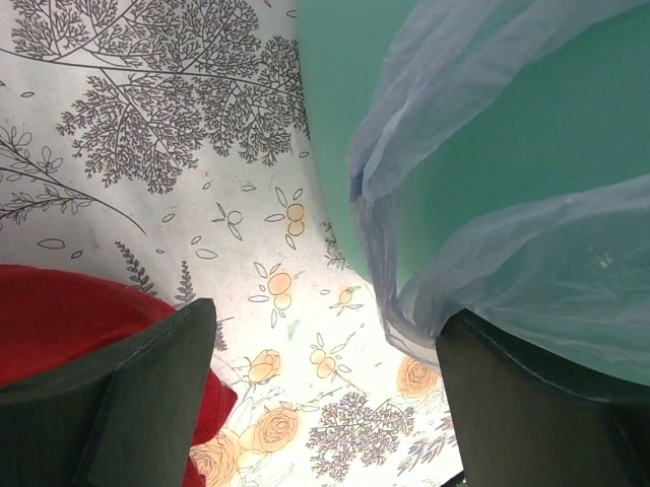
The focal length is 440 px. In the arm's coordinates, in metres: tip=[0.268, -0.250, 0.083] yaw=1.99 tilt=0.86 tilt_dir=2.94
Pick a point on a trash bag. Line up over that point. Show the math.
Trash bag: pixel (549, 274)
Spot straight below the gripper: (243, 262)
Error right in the image ≈ 0.038 m
Error up in the image ≈ 0.017 m, after correcting for the viewing angle (in raw pixels, the point is below the landing spot)
Image right, in the arm's axes = (cos(yaw), sin(yaw)) = (cos(1.99), sin(1.99)) = (-0.407, 0.913)
Image up, in the arm's axes = (-sin(yaw), cos(yaw)) = (-0.913, -0.407)
Move = error right × image right + error up × image up = 0.038 × (-0.407, 0.913) + 0.017 × (-0.913, -0.407) = (-0.031, 0.028) m
New position = tip + move = (0.268, -0.250) + (-0.031, 0.028) = (0.237, -0.222) m
Length of the move = √((-0.031)² + 0.028²) = 0.042 m
Lined up before moving (within 0.02 m)? 0.042 ≥ 0.02, so no
